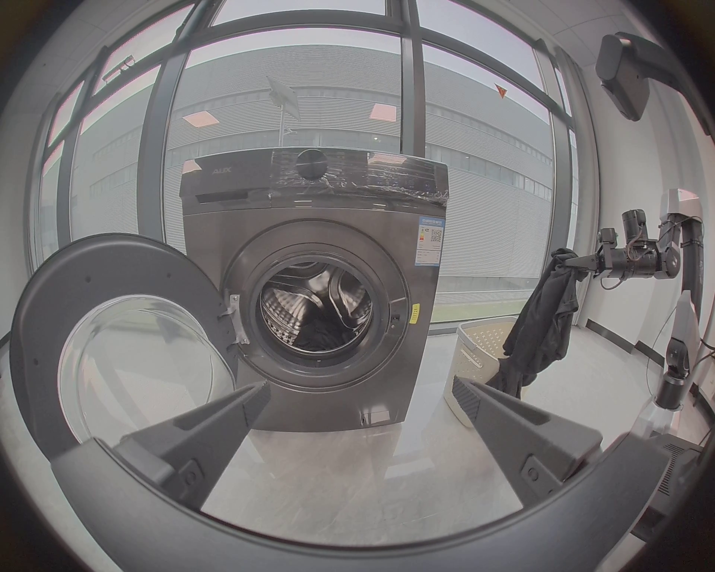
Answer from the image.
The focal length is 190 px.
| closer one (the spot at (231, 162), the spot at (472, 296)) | the spot at (231, 162) |
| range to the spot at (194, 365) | 10.3 in |
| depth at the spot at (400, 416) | 23.8 in |
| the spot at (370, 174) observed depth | 13.6 in |
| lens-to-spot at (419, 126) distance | 29.7 in |
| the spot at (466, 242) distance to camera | 44.9 in |
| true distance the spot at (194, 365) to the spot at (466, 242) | 54.7 in |
